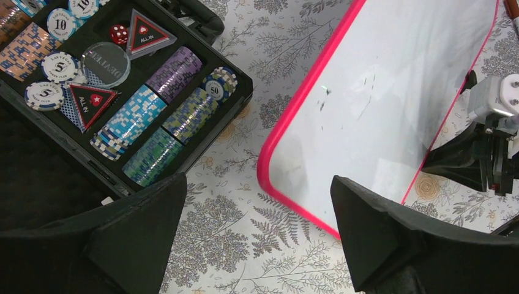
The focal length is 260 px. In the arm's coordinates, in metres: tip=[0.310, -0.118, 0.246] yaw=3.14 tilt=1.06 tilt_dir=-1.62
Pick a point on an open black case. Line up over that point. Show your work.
Open black case: pixel (37, 190)
Where the gripper would land: (255, 183)
Error right in the picture: about -0.237 m
Error up in the picture: about -0.001 m
Picture right, in the arm's axes = (cos(yaw), sin(yaw)) = (cos(3.14), sin(3.14)) = (-1.000, 0.002)
Picture up, in the arm's axes = (-sin(yaw), cos(yaw)) = (-0.002, -1.000)
Move = error right * picture right + error up * picture up = -0.237 * (-1.000, 0.002) + (-0.001) * (-0.002, -1.000) = (0.237, 0.001) m
Goal = tip + move = (0.310, -0.118) + (0.237, 0.001) = (0.547, -0.117) m
Length of the move = sqrt(0.237^2 + 0.001^2) = 0.237 m
Lined up already (within 0.02 m)? 0.237 >= 0.02, so no
